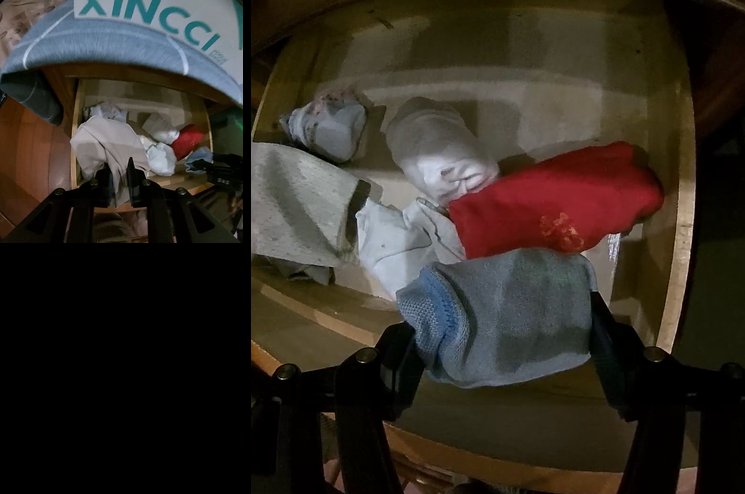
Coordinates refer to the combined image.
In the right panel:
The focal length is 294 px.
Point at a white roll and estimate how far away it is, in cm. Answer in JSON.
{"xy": [435, 148], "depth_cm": 17.1}
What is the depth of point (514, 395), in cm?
13.1
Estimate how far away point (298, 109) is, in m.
0.220
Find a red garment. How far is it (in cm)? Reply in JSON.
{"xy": [559, 199], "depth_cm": 16.5}
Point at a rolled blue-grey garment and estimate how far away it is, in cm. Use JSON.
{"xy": [511, 318], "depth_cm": 10.0}
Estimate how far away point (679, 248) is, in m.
0.130
